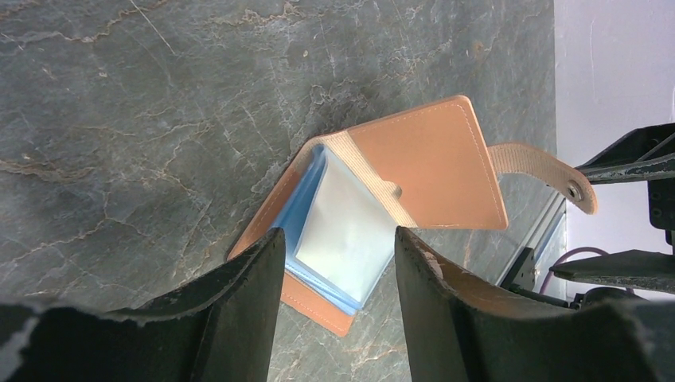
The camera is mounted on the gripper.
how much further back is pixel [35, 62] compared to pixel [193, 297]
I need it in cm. About 3.1 cm
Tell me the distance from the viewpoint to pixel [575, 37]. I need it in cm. About 50.2 cm
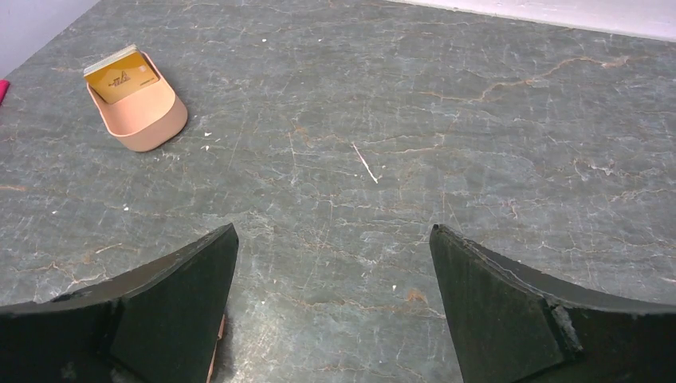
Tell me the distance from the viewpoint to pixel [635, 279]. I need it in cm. About 30.5 cm
